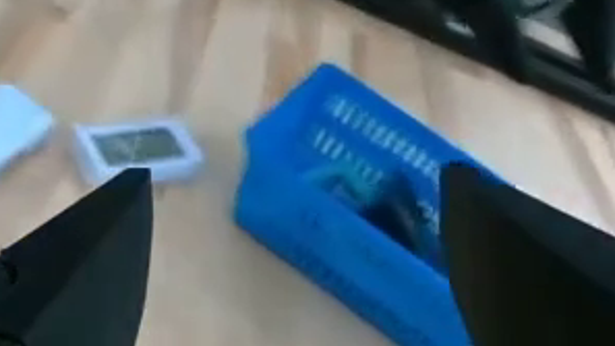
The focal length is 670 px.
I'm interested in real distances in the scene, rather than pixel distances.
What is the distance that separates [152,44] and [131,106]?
0.229ft

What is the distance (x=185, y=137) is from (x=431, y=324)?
0.155 metres

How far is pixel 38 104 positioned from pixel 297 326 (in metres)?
0.166

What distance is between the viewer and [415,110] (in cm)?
53.0

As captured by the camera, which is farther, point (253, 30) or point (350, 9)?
point (350, 9)

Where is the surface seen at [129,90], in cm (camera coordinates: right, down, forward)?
(-10.5, -4.9, 38.9)

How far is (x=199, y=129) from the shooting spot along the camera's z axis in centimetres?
39.5

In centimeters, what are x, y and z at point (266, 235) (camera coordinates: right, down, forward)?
(-2.2, 3.1, 34.8)

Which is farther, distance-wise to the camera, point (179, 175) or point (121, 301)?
point (179, 175)

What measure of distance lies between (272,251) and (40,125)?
13.3 centimetres

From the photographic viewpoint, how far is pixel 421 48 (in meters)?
0.619

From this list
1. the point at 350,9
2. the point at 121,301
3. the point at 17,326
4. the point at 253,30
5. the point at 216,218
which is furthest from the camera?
the point at 350,9

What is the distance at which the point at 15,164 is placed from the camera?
0.313 metres

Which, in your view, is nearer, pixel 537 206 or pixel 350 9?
pixel 537 206

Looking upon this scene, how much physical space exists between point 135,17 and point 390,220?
0.223 meters

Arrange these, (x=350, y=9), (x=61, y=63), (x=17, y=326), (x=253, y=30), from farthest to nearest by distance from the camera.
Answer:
(x=350, y=9)
(x=253, y=30)
(x=61, y=63)
(x=17, y=326)

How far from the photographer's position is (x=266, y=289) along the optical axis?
1.100 ft

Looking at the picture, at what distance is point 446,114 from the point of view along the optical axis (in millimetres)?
548

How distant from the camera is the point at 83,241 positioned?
0.078 m

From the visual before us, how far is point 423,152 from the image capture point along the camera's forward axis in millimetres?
400

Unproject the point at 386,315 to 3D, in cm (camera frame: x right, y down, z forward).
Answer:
(3.7, 6.8, 34.1)

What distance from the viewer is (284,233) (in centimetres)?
34.0
